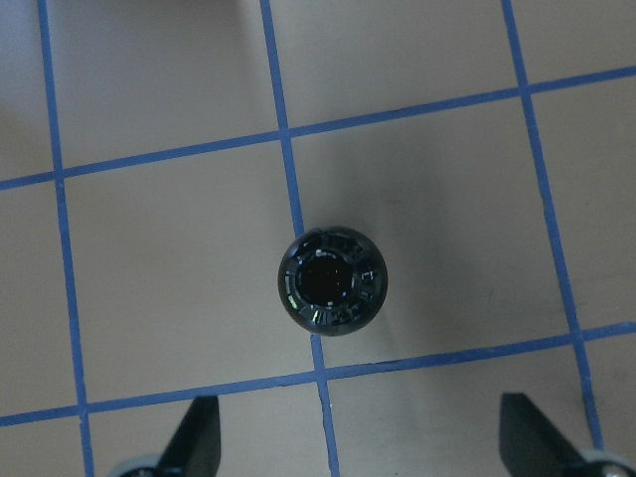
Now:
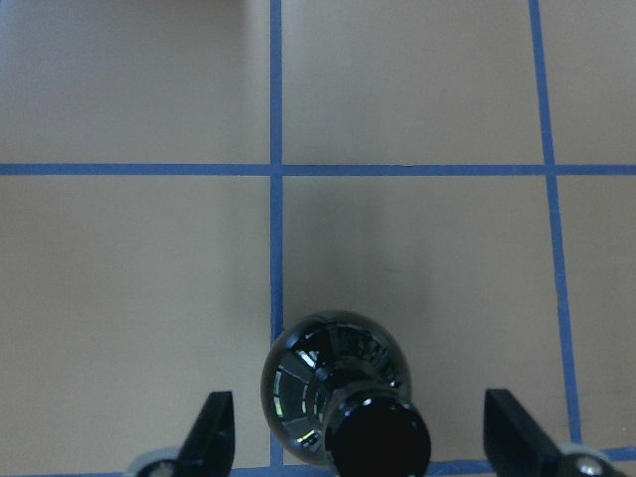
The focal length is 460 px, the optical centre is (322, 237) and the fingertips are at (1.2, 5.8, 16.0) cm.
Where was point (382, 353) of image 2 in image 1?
[362, 253]
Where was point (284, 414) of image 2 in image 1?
[298, 306]
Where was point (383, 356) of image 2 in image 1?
[363, 255]
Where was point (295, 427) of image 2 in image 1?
[307, 312]
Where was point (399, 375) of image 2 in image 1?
[376, 268]
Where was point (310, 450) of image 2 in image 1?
[322, 324]
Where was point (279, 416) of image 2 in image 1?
[296, 309]
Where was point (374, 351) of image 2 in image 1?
[356, 251]
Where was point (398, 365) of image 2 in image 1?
[376, 262]
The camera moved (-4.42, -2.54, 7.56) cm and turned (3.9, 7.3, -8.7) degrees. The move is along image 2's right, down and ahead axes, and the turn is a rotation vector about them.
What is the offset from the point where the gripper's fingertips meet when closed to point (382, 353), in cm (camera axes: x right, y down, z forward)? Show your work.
In image 1: (362, 253)
Lens distortion: small
Without the rotation = (362, 253) rotated by (-3.9, -7.3, 8.7) degrees = (298, 286)
Disparity in x = 298 - 382 = -84 px
Pixels from centre = 298 - 322 = -24 px
Depth = (focal length * move right - pixels from centre * move ahead) / disparity = (460 * (-4.42) - (-24) * 7.56) / (-84) = (-2033.2 - (-181.44)) / (-84) = -1851.76 / (-84) = 22.0 cm
Right of the camera = (x - centre x) * depth / focal length = (382 - 322) * 22.0 / 460 = 2.9 cm
Down from the camera = (y - centre y) * depth / focal length = (353 - 237) * 22.0 / 460 = 5.5 cm
Offset = (right, down, depth) - fingertips = (2.9, 5.5, 22.0) - (1.2, 5.8, 16.0) = (1.7, -0.3, 6.0) cm
Between the fingers? no
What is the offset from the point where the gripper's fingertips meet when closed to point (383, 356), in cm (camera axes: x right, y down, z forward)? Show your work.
In image 1: (363, 255)
Lens distortion: small
Without the rotation = (363, 255) rotated by (-3.9, -7.3, 8.7) degrees = (299, 288)
Disparity in x = 299 - 383 = -84 px
Pixels from centre = 299 - 322 = -23 px
Depth = (focal length * move right - pixels from centre * move ahead) / disparity = (460 * (-4.42) - (-23) * 7.56) / (-84) = (-2033.2 - (-173.88)) / (-84) = -1859.32 / (-84) = 22.1 cm
Right of the camera = (x - centre x) * depth / focal length = (383 - 322) * 22.1 / 460 = 2.9 cm
Down from the camera = (y - centre y) * depth / focal length = (356 - 237) * 22.1 / 460 = 5.7 cm
Offset = (right, down, depth) - fingertips = (2.9, 5.7, 22.1) - (1.2, 5.8, 16.0) = (1.7, -0.1, 6.1) cm
Between the fingers? no
